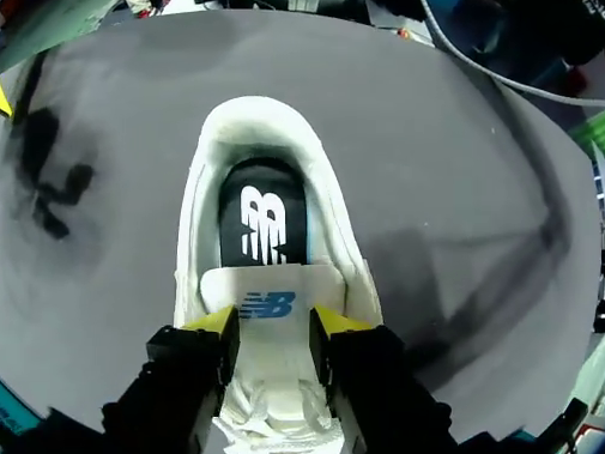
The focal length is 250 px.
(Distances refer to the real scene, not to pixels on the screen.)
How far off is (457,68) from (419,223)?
0.842 ft

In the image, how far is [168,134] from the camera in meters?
0.204

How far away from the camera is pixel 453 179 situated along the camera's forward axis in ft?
0.773

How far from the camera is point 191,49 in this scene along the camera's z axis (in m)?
0.219

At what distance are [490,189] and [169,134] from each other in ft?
1.175

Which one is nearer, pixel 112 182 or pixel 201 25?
pixel 112 182

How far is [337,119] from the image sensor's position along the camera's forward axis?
8.91 inches

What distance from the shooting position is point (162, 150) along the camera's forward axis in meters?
0.202

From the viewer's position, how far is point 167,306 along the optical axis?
0.614 feet

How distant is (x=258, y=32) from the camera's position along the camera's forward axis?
0.760 feet

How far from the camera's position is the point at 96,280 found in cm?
17.9

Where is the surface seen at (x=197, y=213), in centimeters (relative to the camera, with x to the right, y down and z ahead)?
(-5.5, -0.7, 12.5)

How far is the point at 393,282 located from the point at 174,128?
0.812ft

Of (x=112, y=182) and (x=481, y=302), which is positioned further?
(x=481, y=302)

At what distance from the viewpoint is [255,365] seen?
12.7cm

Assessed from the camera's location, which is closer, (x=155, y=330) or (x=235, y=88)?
(x=155, y=330)

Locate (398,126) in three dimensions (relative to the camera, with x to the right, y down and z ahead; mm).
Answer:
(100, -102, 235)

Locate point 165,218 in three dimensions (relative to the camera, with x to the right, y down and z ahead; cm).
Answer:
(-11.7, -0.6, 19.6)

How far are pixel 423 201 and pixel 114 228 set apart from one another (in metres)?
0.295

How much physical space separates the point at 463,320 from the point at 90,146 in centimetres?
44.0

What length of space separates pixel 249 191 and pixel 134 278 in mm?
136
